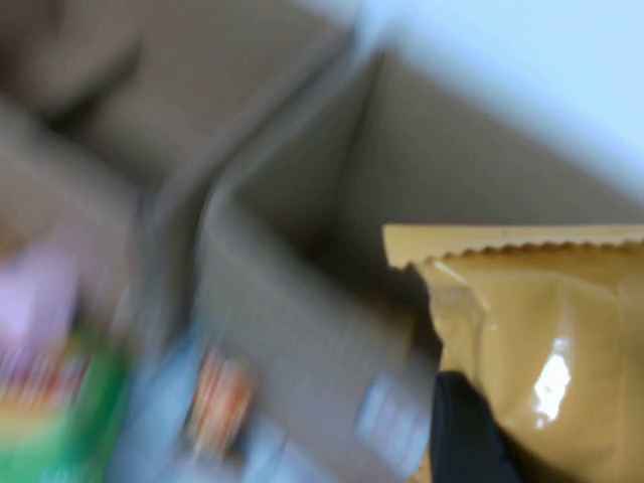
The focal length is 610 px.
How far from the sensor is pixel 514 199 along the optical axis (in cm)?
40.6

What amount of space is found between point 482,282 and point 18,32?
0.573 m

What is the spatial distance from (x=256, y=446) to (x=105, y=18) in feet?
1.324

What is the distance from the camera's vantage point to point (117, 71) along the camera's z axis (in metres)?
0.559

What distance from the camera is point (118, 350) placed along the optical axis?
0.410 metres

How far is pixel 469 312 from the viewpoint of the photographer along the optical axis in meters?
0.099

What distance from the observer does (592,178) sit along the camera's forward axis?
36.7cm

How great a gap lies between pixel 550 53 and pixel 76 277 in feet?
1.030

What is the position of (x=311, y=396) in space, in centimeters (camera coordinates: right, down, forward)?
(-0.5, 7.9, 33.9)

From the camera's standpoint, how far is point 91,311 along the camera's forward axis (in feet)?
1.320

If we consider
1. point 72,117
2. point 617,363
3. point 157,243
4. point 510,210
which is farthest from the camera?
point 72,117

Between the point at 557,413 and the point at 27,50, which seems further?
the point at 27,50

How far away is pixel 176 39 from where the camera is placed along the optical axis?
20.83 inches

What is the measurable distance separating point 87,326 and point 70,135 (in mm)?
194

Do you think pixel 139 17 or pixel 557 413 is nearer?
pixel 557 413

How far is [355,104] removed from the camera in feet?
1.320

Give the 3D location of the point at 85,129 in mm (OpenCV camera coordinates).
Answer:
(-201, -107, 525)

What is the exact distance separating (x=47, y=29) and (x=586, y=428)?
0.603 metres

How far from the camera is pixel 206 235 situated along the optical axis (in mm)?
303

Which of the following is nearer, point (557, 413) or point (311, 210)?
point (557, 413)

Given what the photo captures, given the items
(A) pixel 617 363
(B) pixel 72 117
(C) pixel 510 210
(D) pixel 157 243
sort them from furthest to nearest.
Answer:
1. (B) pixel 72 117
2. (C) pixel 510 210
3. (D) pixel 157 243
4. (A) pixel 617 363

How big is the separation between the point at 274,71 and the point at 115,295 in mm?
226

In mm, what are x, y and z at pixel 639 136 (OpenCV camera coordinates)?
(190, -71, 367)
